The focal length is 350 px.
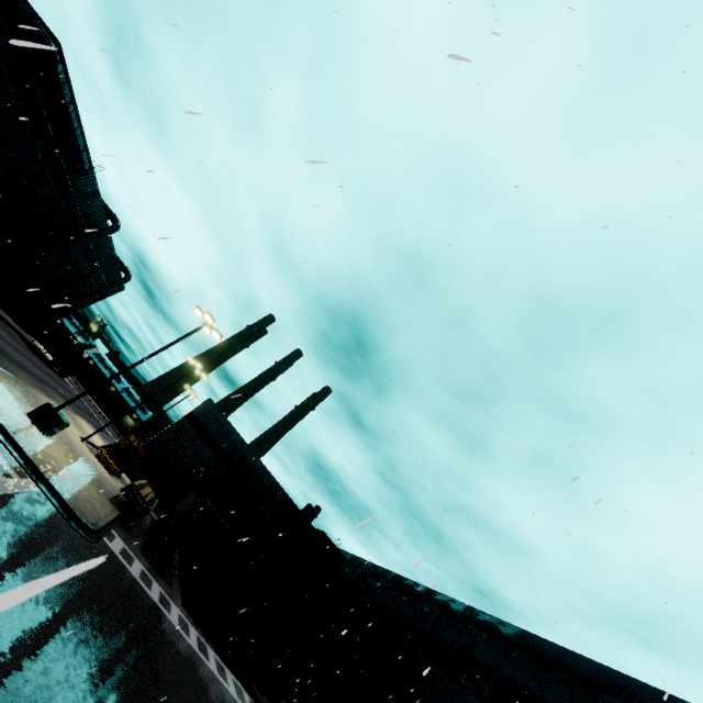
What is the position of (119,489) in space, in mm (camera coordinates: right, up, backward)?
(-17112, -10154, -25891)

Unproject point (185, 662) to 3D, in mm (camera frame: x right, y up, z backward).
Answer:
(-6210, -11621, -13117)

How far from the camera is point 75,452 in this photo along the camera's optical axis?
21.5m

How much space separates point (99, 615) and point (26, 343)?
169 ft

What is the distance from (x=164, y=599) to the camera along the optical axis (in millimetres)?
16766

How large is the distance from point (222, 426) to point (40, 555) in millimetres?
32308

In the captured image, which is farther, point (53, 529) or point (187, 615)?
point (187, 615)

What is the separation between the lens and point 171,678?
11109 mm

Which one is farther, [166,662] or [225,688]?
[225,688]

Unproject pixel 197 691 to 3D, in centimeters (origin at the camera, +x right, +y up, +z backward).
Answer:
(-534, -1176, -1216)

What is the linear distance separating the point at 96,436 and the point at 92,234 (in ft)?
80.7

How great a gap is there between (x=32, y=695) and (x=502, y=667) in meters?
20.1

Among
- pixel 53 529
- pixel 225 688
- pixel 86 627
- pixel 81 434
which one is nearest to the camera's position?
pixel 86 627

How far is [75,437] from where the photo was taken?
82.0 feet

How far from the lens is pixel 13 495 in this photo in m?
10.5

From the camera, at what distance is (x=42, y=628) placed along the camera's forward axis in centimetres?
723

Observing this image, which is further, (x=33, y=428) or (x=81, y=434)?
(x=81, y=434)

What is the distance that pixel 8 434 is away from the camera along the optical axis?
13055 millimetres

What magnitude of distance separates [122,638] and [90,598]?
4.84 feet

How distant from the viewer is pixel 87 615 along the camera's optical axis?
30.3ft

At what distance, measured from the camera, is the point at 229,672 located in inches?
692

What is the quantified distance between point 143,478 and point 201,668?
87.8ft

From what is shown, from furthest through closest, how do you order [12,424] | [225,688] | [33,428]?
[33,428] > [225,688] > [12,424]
